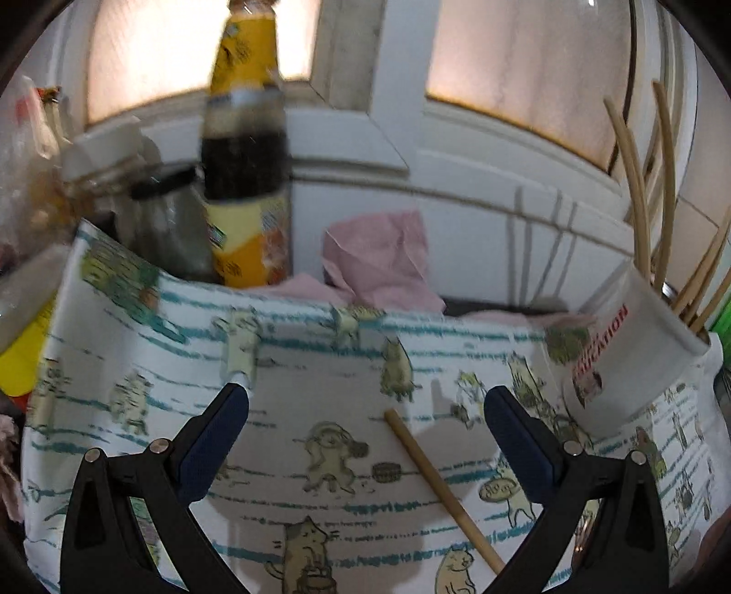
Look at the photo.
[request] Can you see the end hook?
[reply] no
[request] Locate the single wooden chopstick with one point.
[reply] (x=438, y=484)
